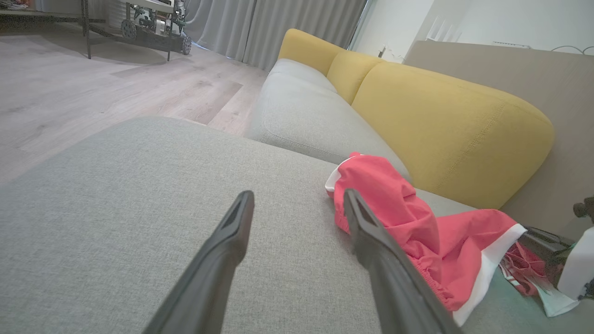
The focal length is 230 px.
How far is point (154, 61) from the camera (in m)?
1.968
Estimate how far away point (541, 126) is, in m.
0.625
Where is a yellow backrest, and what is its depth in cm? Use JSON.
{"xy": [469, 136], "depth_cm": 66.3}
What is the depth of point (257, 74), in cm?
301.7
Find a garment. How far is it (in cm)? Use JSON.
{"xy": [455, 245], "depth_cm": 31.3}
